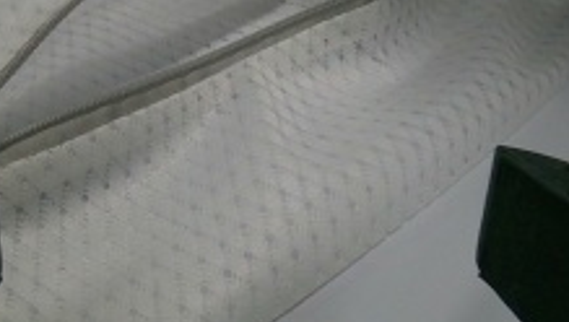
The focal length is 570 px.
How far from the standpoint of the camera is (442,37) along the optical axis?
0.648 ft

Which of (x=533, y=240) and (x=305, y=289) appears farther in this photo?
(x=305, y=289)

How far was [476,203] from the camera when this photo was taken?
161 mm

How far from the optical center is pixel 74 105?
152 millimetres

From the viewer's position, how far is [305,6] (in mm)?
193

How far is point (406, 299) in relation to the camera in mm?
140

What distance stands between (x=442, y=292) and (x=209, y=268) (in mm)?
56

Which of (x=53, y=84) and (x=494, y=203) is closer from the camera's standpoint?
(x=494, y=203)

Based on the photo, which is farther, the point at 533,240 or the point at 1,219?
the point at 1,219

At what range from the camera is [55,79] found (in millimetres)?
156

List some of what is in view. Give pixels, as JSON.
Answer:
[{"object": "mesh bag", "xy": [253, 222]}]

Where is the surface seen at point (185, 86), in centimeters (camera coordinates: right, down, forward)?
(-2.9, -2.2, 16.5)

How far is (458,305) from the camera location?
14.2 cm

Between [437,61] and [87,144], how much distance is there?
11.4cm

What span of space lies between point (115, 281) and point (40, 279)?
18 mm

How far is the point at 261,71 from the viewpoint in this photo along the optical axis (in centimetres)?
17.2

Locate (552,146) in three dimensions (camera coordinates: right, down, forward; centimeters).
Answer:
(7.7, -0.4, 18.2)
